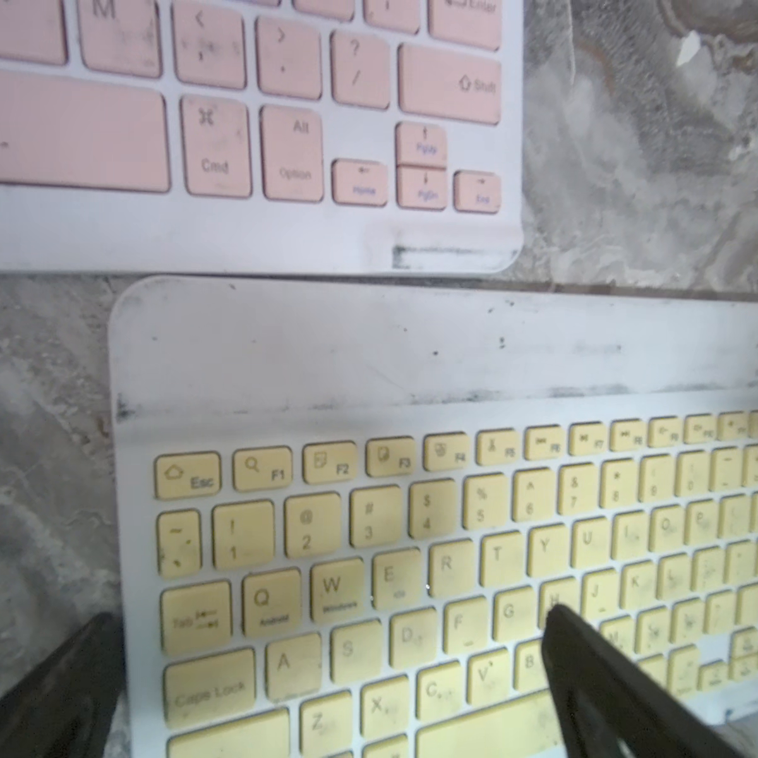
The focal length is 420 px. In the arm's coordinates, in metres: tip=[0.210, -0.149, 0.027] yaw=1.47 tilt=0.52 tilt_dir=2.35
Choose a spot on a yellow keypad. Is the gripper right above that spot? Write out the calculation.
Yellow keypad: at (328, 459)
Spot straight below the gripper: (323, 610)
Gap right in the image ≈ 0.001 m
Gap up in the image ≈ 0.034 m
Image right, in the arm's axes = (cos(yaw), sin(yaw)) = (cos(1.47), sin(1.47)) = (0.101, 0.995)
Image up, in the arm's axes = (-sin(yaw), cos(yaw)) = (-0.995, 0.101)
Move = gap right × image right + gap up × image up = 0.001 × (0.101, 0.995) + 0.034 × (-0.995, 0.101) = (-0.034, 0.004) m
Target = tip + move = (0.210, -0.149) + (-0.034, 0.004) = (0.176, -0.145) m
Length of the move = √((-0.034)² + 0.004²) = 0.034 m
Lined up (within 0.02 m)? 0.034 ≥ 0.02, so no
